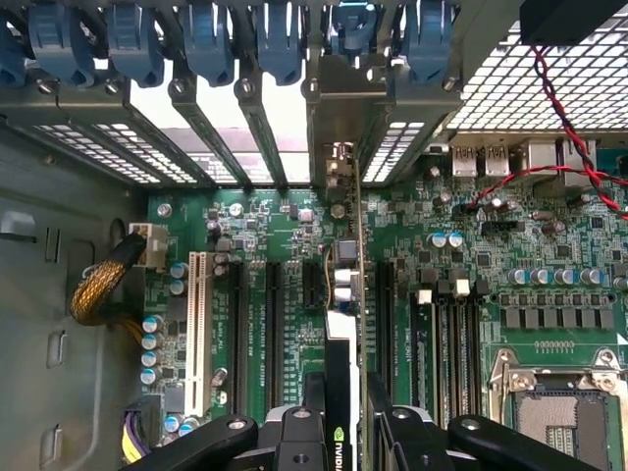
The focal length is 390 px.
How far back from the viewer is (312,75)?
115 mm

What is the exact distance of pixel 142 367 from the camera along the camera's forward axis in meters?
0.218

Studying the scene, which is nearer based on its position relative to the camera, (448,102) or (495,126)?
(448,102)

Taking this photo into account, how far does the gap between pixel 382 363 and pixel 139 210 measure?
165mm

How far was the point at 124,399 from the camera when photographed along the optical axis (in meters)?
0.207

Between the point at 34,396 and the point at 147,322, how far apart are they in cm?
7.0

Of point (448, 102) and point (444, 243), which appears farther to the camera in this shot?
point (444, 243)

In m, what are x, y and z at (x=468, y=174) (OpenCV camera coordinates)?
(0.084, -0.036, 0.209)

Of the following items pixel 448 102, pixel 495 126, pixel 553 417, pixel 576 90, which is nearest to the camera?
pixel 448 102

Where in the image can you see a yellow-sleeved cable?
[97,288]

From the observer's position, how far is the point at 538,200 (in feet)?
0.730

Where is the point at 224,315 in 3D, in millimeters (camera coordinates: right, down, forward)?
(-50, 42, 218)

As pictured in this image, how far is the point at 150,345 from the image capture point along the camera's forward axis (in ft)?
0.694

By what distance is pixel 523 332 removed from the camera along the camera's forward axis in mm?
215

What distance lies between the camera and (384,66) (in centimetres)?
11.5

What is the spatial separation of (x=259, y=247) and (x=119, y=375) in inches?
3.96

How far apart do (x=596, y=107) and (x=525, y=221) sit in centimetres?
7.4

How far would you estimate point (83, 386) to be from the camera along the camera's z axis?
175mm

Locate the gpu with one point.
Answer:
(349, 295)
